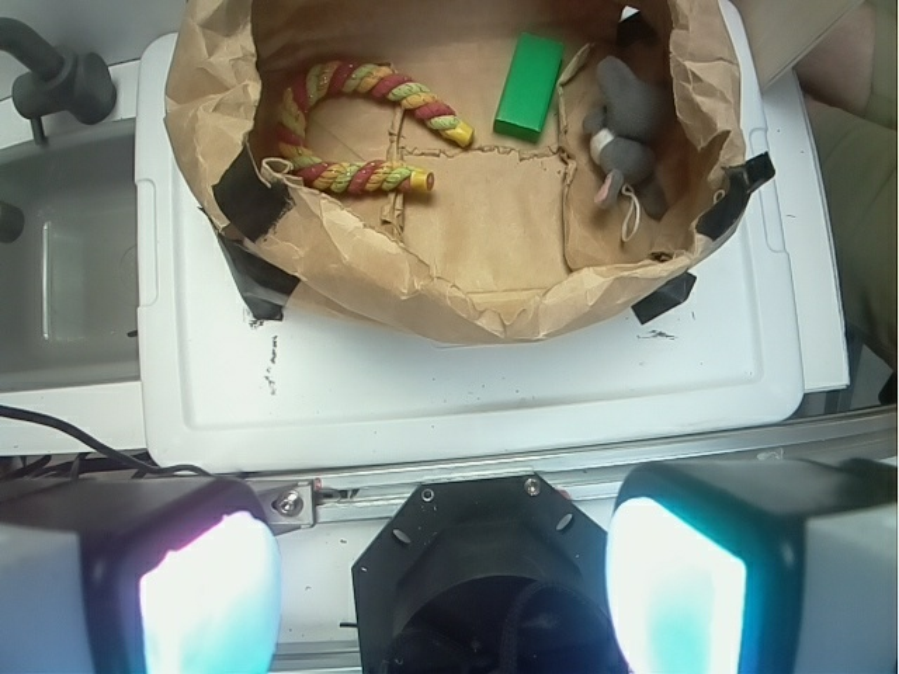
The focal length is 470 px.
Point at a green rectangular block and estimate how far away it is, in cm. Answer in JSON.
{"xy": [527, 87], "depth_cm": 27.7}
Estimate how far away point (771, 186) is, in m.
0.29
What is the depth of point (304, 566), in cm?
28.1
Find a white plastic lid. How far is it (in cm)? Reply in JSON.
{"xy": [464, 386], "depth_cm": 28.5}
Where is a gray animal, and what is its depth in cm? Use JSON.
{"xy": [628, 120], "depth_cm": 25.1}
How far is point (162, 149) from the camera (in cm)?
29.8
